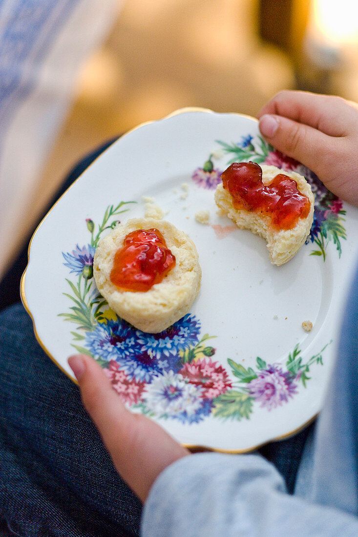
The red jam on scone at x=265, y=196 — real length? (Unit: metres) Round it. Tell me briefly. 0.04 m.
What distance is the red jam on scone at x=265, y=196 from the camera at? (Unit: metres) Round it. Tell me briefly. Around 0.24 m.
